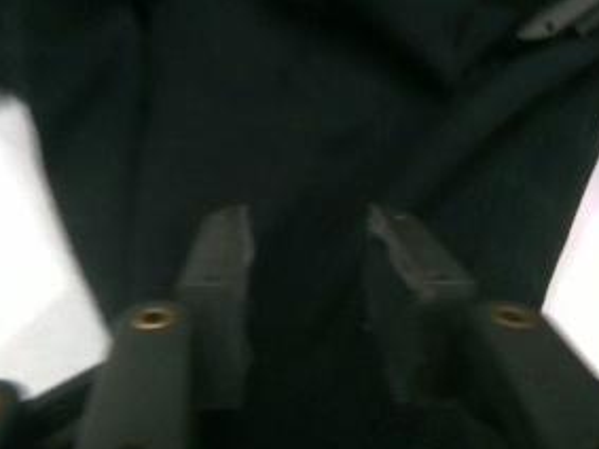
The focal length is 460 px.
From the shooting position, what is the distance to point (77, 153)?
0.453ft

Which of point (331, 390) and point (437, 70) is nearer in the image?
point (331, 390)

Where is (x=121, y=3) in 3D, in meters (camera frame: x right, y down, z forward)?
(-0.066, -0.082, 0.164)

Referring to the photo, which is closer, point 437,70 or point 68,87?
point 68,87

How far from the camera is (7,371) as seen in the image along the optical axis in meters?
0.117

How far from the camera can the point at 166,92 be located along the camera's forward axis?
15.8 cm

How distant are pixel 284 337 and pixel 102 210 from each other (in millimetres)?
64

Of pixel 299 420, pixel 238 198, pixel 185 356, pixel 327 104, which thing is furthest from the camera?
pixel 327 104

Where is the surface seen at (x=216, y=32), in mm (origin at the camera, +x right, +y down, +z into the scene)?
(-31, -72, 169)

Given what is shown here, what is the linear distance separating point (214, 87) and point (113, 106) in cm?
3.6

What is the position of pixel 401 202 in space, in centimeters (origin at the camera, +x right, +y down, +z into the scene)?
(3.2, -0.7, 15.1)

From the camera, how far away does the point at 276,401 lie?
0.372 feet

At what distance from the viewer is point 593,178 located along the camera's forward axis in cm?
19.3

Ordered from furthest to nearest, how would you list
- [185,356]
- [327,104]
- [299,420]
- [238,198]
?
[327,104] → [238,198] → [299,420] → [185,356]

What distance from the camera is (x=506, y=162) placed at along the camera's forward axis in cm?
17.0

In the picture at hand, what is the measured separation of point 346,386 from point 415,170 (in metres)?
0.077

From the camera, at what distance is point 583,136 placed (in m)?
0.180

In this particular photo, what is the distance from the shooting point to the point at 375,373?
0.122 m

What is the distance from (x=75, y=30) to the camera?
0.154m

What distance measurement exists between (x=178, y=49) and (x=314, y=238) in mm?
87

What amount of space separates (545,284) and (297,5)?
0.135 metres

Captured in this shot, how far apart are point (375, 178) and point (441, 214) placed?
24 millimetres

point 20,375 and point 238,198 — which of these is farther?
point 238,198
